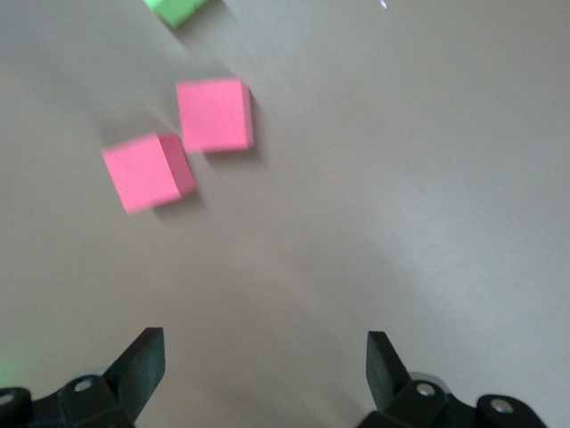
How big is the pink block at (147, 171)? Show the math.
Real size ≈ 7.7 cm
Endpoints: (114, 183), (185, 158)
Apparent size = √((185 − 114)² + (183 − 158)²) = 75 px
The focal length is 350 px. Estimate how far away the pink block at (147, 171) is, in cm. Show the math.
Distance from the camera = focal length × real size / apparent size = 350 × 7.7 / 75 = 35.9 cm
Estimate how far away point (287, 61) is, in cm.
35.8
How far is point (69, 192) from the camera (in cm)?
39.9
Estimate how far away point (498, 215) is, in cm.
39.2
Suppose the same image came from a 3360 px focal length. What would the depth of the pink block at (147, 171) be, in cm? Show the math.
Distance from the camera = focal length × real size / apparent size = 3360 × 7.7 / 75 = 345.0 cm
